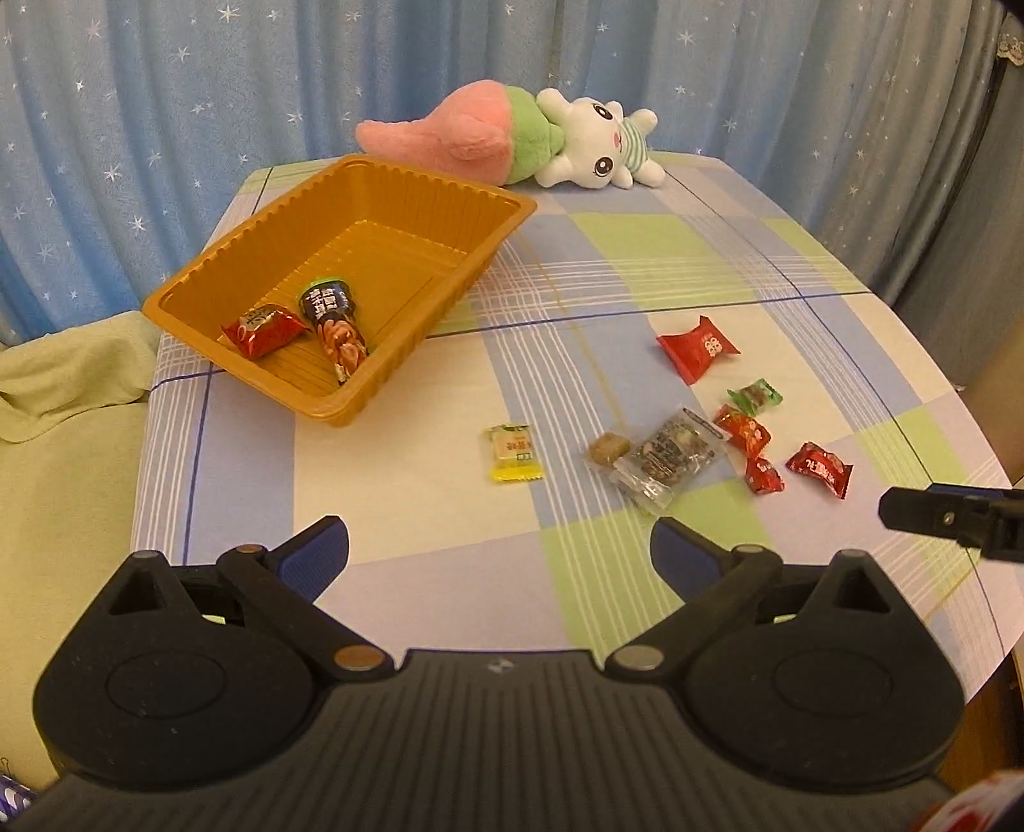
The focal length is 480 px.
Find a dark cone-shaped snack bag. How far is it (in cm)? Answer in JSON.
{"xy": [335, 320], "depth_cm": 33.1}
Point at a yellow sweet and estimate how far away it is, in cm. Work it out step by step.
Pixel: (514, 452)
Opposite edges: (492, 454), (534, 452)
Apparent span = √((534 - 492)² + (454 - 452)²) = 42 px
Physical span ≈ 2.7 cm
Depth = focal length × physical span / apparent span = 480 × 2.7 / 42 = 30.9 cm
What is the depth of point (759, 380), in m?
0.348
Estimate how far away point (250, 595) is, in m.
0.072
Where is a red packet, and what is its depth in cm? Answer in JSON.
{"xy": [264, 328], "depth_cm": 32.1}
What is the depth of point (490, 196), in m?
0.393
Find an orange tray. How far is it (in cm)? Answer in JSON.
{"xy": [448, 192], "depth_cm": 40.6}
